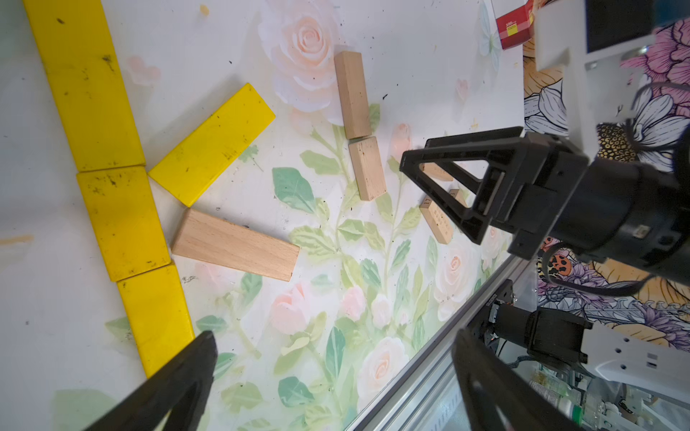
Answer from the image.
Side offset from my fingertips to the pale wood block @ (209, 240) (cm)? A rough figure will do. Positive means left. 9
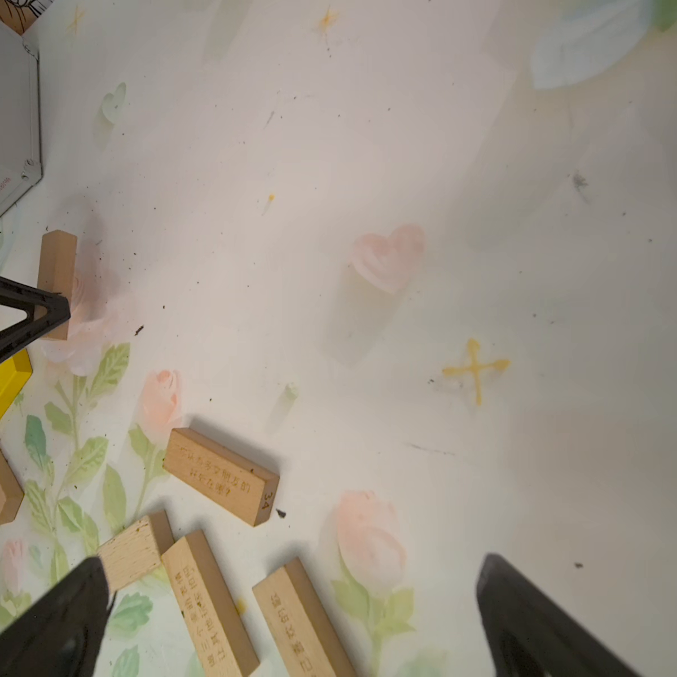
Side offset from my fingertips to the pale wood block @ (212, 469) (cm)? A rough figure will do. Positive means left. 5
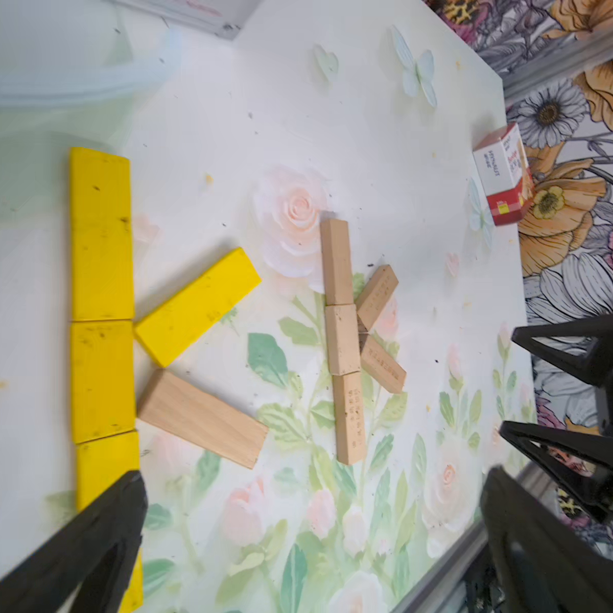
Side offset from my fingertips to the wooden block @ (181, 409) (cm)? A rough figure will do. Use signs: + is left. 8
